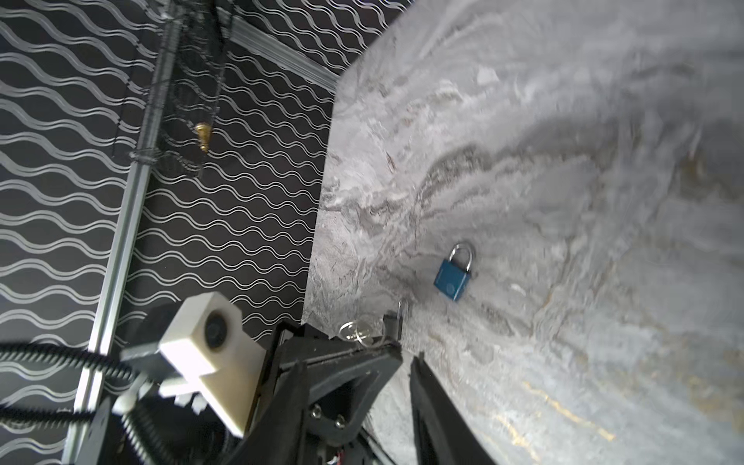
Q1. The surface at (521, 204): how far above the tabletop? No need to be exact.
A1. 0 mm

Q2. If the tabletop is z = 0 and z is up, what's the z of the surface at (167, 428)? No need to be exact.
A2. 268 mm

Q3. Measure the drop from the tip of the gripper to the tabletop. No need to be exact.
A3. 220 mm

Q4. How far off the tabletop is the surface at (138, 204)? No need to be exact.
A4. 371 mm

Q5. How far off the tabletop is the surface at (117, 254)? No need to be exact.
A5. 384 mm

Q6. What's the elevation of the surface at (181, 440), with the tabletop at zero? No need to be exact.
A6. 259 mm

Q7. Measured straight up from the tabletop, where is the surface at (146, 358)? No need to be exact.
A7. 285 mm

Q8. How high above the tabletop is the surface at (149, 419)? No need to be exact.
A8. 279 mm

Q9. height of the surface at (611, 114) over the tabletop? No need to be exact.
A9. 0 mm

